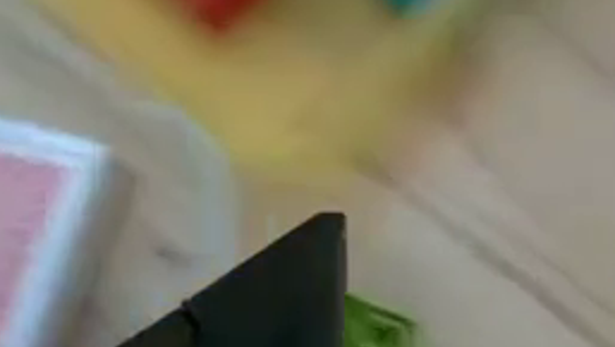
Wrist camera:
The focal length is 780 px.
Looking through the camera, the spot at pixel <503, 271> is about 22.1 centimetres away.
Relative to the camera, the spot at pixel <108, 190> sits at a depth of 22.9 centimetres.
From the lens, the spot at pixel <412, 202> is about 23.0 centimetres away.
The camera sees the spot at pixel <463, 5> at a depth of 23.6 centimetres.
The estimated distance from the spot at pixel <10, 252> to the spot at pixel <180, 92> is 6.6 centimetres.
